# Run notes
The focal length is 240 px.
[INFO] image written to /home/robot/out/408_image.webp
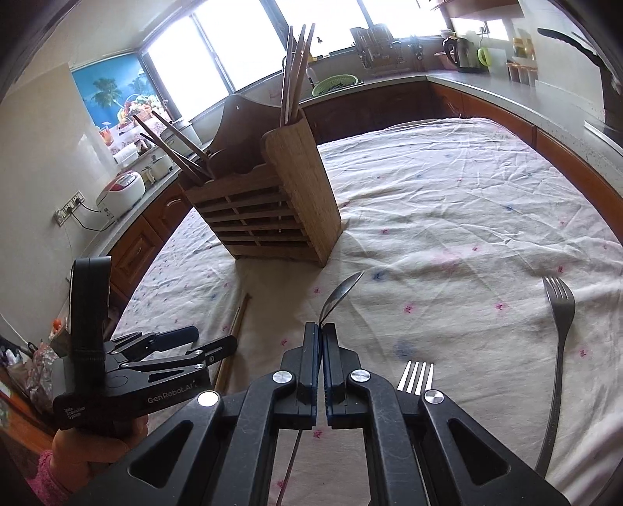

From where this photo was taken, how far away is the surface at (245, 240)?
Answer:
About 264 mm.
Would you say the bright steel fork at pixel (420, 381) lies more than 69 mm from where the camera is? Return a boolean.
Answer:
True
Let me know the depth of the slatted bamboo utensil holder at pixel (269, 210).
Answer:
About 209 mm.
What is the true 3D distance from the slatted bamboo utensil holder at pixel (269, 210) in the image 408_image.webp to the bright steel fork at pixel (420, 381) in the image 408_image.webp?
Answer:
About 183 mm.
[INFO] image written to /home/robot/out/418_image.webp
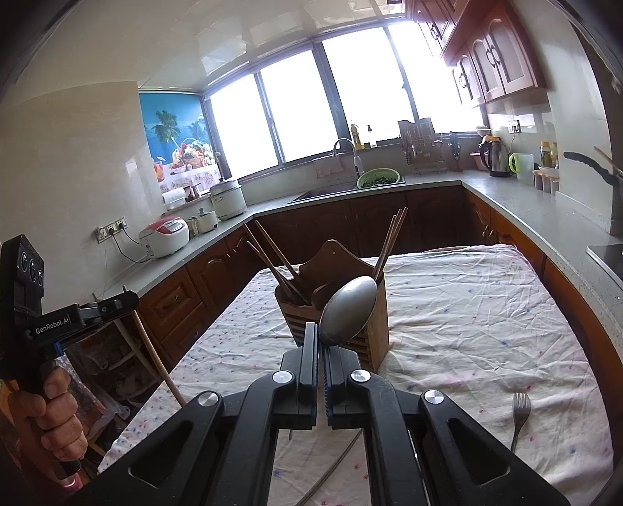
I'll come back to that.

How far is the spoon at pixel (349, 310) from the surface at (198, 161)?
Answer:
About 2484 mm.
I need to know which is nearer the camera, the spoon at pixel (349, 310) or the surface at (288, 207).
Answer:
The spoon at pixel (349, 310).
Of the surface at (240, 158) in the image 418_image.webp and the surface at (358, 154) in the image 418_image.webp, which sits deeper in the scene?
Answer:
The surface at (240, 158) in the image 418_image.webp.
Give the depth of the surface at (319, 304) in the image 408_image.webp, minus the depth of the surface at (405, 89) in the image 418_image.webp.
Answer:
-1307 mm.
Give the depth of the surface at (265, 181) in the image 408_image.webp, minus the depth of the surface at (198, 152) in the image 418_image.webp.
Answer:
-1805 mm.
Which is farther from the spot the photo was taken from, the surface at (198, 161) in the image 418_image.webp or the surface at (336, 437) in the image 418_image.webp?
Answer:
The surface at (198, 161) in the image 418_image.webp.
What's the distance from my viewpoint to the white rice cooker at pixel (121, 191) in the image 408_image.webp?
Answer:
About 912 mm.
